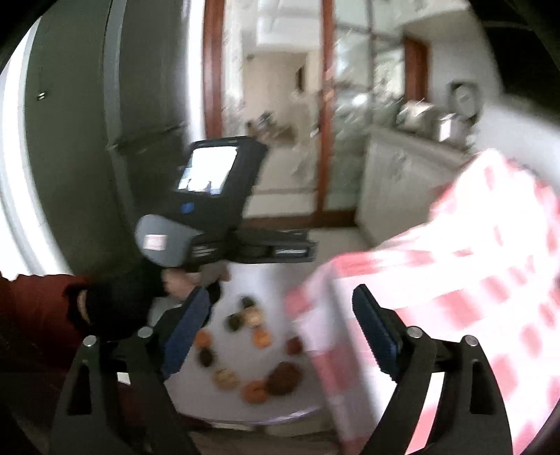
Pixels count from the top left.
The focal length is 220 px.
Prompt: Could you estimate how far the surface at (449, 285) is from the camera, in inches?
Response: About 8.9in.

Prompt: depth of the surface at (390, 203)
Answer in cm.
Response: Maybe 109.3cm.

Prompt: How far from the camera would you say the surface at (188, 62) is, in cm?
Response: 89.1cm.

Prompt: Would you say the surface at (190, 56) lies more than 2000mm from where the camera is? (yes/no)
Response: no

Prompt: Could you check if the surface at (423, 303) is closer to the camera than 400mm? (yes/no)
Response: yes

